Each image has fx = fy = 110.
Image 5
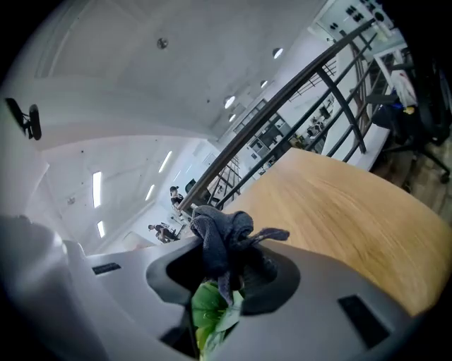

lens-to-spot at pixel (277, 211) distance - 31.6 cm.
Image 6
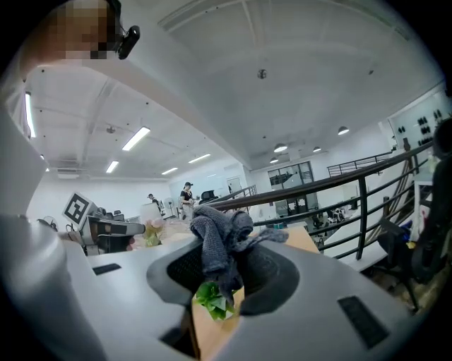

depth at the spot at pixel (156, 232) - 46.0 cm.
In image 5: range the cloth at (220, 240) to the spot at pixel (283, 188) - 36.3 cm.
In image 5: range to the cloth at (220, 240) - 7.6 cm.
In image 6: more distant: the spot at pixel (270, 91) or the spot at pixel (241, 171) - The spot at pixel (241, 171).
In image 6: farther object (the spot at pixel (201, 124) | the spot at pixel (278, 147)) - The spot at pixel (278, 147).
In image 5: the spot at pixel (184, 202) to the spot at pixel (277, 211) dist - 71.1 cm.
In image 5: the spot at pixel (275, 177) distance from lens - 47.0 cm.
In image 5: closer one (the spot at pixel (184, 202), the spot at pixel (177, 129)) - The spot at pixel (184, 202).
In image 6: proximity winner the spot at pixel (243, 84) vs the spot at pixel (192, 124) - The spot at pixel (192, 124).
